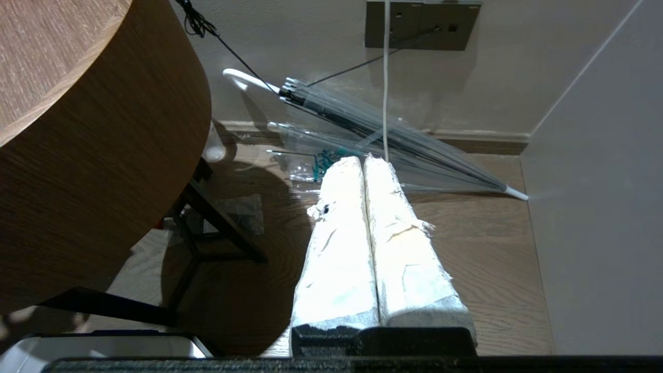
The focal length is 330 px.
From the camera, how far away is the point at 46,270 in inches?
10.60

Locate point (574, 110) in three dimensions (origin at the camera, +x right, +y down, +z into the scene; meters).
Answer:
(0.448, -0.143, 0.614)

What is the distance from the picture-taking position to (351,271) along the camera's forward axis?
7.7cm

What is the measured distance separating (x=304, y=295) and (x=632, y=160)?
596 millimetres

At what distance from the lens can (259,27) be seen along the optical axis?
0.577m

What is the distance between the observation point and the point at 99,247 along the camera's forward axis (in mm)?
291

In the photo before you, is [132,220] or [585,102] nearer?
[132,220]

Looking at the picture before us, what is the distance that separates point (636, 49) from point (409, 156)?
0.384 m

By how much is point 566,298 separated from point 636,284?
0.568 ft

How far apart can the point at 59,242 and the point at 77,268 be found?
0.142ft

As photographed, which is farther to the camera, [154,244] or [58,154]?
[154,244]

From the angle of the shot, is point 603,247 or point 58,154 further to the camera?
point 603,247

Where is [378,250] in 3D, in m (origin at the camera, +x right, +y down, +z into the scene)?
(0.012, 0.016, 0.084)

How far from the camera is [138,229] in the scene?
12.37 inches

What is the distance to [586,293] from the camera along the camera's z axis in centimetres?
56.7

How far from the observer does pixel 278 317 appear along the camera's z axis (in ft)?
2.317

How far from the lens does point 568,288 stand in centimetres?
61.6
